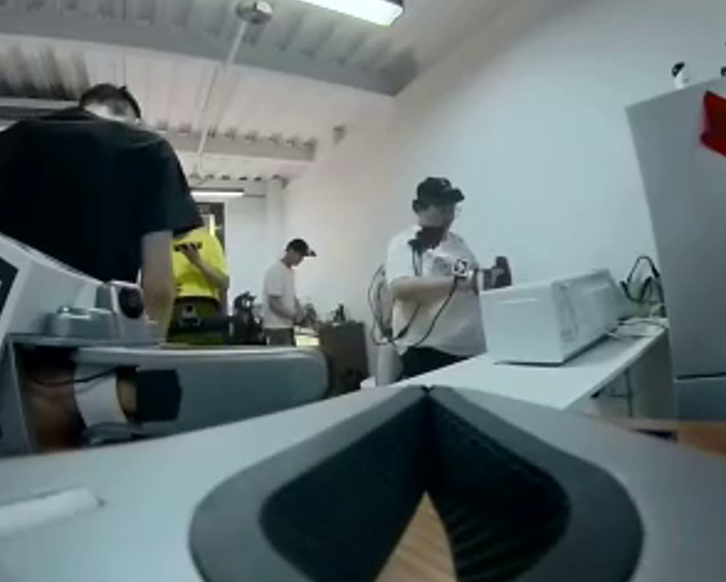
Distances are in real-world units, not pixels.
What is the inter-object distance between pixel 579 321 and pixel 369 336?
108.55 inches

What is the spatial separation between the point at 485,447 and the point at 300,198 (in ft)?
16.797

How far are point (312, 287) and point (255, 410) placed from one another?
473.4 centimetres

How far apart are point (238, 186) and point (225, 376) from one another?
5340 mm

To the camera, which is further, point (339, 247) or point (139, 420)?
point (339, 247)

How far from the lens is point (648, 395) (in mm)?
1433

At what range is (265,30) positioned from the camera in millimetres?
2218

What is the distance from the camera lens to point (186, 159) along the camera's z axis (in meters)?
4.287

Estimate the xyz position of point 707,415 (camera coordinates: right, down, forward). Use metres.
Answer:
(0.952, 0.426, 0.817)

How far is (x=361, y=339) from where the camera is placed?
12.411 feet

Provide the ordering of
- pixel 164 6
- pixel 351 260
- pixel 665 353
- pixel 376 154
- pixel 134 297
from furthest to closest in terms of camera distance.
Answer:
pixel 351 260 → pixel 376 154 → pixel 164 6 → pixel 665 353 → pixel 134 297

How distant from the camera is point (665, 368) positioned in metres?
1.353

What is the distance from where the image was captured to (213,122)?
3.534 m

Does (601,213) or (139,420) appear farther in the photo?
(601,213)

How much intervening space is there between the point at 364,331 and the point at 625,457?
3.726 metres

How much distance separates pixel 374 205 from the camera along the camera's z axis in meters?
3.389

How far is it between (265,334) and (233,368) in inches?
139.10

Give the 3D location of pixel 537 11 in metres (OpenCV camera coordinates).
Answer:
(0.997, -1.630, 1.628)

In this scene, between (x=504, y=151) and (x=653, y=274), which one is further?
(x=504, y=151)

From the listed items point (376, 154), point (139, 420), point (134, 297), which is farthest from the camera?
point (376, 154)

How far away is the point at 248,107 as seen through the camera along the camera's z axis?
3.300m

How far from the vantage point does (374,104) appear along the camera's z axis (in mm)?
3195

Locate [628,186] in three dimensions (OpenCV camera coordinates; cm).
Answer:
(124.8, -44.8, 143.2)
